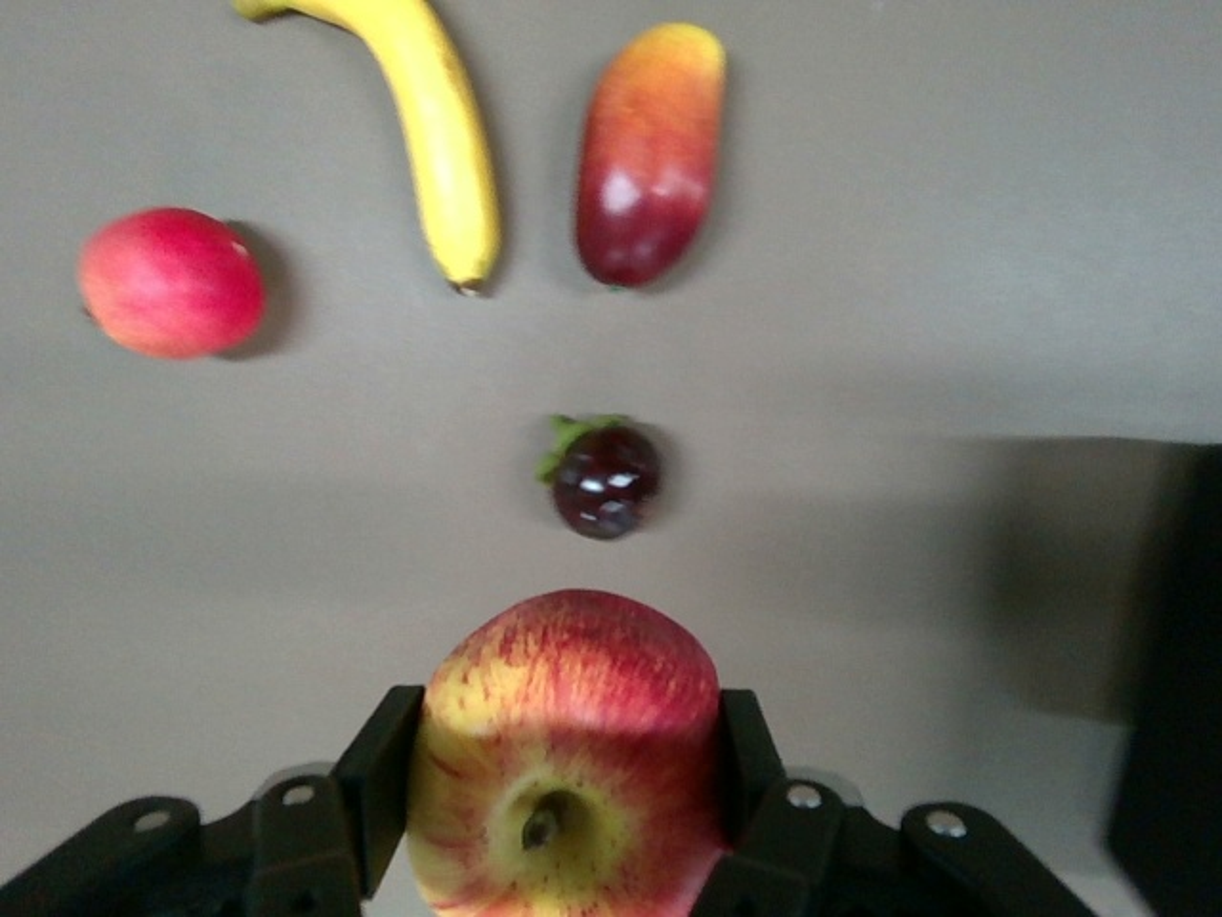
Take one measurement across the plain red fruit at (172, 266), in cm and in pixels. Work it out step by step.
Actual span ~ 7.2 cm
Edge pixels: (172, 209), (172, 358)
Apparent span = 358 - 209 = 149 px
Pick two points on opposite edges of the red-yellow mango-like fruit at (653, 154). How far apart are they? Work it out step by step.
Actual span ~ 6.4 cm
Edge pixels: (581, 148), (717, 161)
Apparent span = sqrt((717 - 581)**2 + (161 - 148)**2) = 137 px
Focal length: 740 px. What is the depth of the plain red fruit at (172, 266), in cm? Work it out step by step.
Distance from the camera = focal length * actual span / apparent span = 740 * 7.2 / 149 = 35.8 cm
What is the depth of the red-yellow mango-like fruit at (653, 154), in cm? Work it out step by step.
Distance from the camera = focal length * actual span / apparent span = 740 * 6.4 / 137 = 34.6 cm
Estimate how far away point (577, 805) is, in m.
0.138
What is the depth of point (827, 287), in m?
0.386
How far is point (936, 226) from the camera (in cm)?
37.6
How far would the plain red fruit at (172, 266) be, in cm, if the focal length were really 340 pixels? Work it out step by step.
Distance from the camera = focal length * actual span / apparent span = 340 * 7.2 / 149 = 16.4 cm
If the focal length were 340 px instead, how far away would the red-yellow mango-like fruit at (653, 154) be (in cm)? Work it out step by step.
Distance from the camera = focal length * actual span / apparent span = 340 * 6.4 / 137 = 15.9 cm
